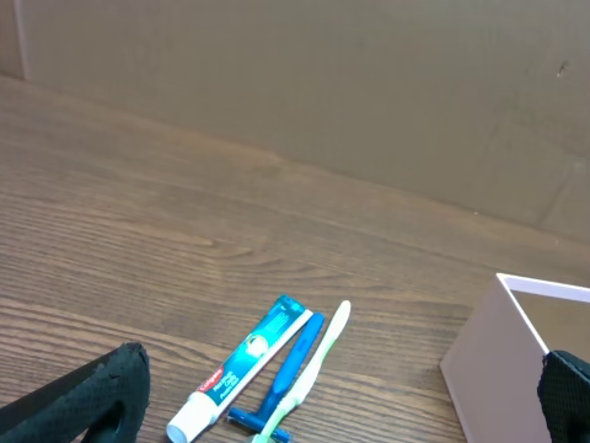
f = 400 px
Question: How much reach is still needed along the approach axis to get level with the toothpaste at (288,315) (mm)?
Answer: 182 mm.

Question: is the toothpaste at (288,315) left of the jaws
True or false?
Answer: True.

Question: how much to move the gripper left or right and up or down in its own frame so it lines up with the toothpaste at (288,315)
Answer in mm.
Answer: Left by 47 mm, down by 134 mm.

